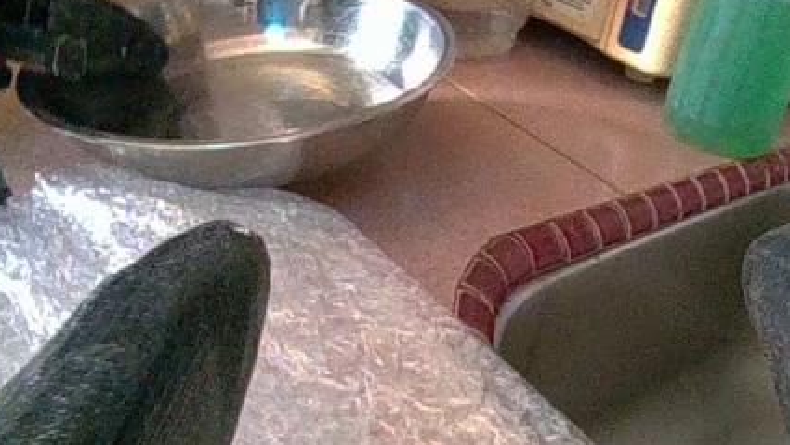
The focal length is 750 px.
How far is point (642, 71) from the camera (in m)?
0.406
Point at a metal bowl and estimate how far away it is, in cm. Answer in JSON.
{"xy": [292, 77], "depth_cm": 34.0}
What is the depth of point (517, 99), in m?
0.396
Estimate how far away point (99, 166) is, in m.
0.250
